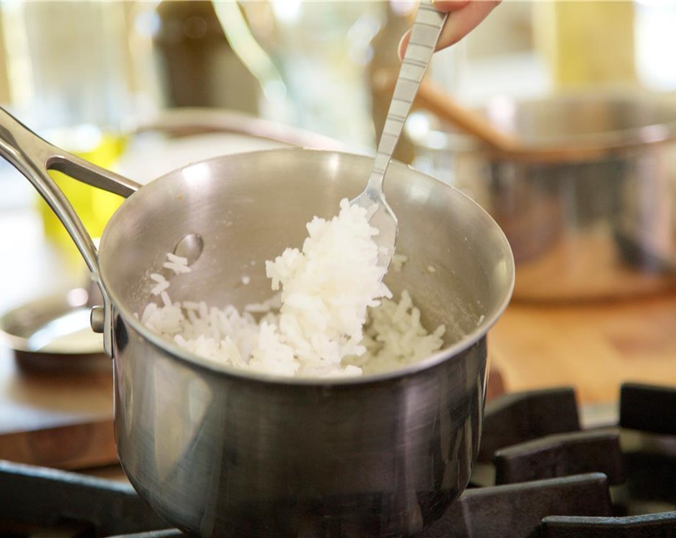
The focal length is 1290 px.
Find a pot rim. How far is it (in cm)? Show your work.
Position in the image: (322, 381)
Opposite edges: (113, 330), (508, 303)
Apparent span = √((508 - 113)² + (330 - 303)²) = 396 px
Physical span ≈ 15.5 cm
Depth = focal length × physical span / apparent span = 1290 × 15.5 / 396 = 50.5 cm
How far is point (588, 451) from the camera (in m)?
0.70
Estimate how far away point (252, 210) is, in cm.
63.6
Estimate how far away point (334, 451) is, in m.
0.51
